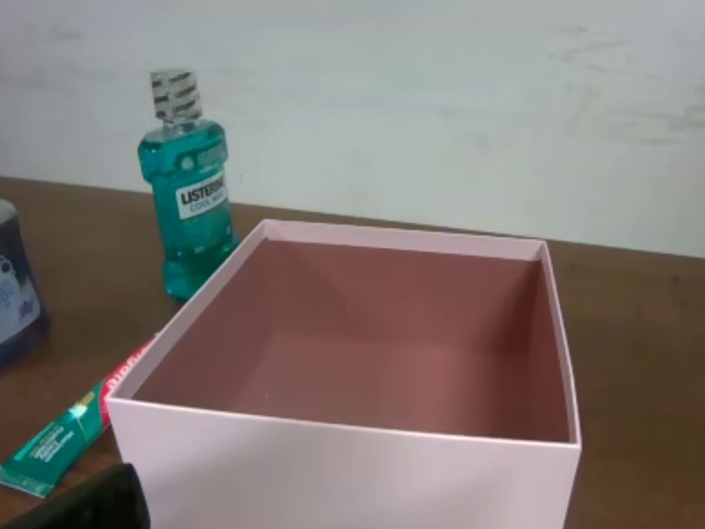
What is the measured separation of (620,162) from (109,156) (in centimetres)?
57.7

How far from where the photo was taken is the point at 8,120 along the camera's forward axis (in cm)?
76.0

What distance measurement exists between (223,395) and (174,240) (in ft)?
0.546

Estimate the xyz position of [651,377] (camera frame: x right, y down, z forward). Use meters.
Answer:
(0.212, 0.080, 0.390)

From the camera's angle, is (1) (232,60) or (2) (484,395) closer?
(2) (484,395)

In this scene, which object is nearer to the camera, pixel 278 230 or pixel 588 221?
pixel 278 230

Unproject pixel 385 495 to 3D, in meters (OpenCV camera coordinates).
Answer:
(0.014, 0.096, 0.241)

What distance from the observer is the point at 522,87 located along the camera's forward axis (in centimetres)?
54.7

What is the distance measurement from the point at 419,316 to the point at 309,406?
0.334 feet

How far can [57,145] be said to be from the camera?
0.754 metres

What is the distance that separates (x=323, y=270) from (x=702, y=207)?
0.385m

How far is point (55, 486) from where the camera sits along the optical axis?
1.079 ft

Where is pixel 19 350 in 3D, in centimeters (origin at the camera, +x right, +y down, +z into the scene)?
(-22.9, 6.0, 43.8)

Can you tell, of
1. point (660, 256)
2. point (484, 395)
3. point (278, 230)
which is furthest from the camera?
point (660, 256)

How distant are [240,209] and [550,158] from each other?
345mm

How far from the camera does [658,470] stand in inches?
12.42

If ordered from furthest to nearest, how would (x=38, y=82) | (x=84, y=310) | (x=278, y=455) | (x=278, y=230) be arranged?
(x=38, y=82) > (x=84, y=310) > (x=278, y=230) > (x=278, y=455)

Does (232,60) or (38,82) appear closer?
(232,60)

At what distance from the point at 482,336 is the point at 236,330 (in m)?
0.171

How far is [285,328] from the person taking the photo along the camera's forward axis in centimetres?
44.8

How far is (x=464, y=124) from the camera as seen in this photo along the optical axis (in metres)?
0.581

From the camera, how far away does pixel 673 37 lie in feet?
1.586

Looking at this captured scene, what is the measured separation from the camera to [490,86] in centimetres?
55.7
